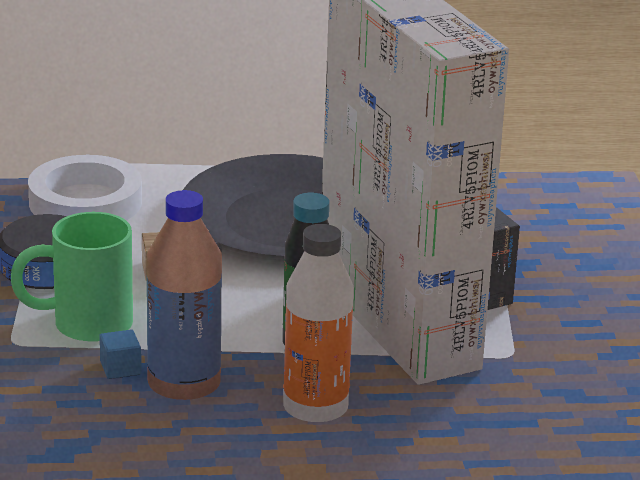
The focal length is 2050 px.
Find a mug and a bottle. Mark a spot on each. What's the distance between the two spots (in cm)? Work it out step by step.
Mug: pixel (85, 275), depth ≈ 173.1 cm
Bottle: pixel (318, 329), depth ≈ 162.4 cm
Offset in the image plane ≈ 20.1 cm
Depth offset = 173.1 - 162.4 = 10.7 cm
Straight-line distance = √(offset in the image plane² + depth offset²) = √(20.1² + 10.7²) = 22.8 cm
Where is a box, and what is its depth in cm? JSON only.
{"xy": [415, 174], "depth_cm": 164.8}
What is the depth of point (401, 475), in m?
1.606
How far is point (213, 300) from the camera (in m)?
1.658
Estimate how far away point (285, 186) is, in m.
2.015
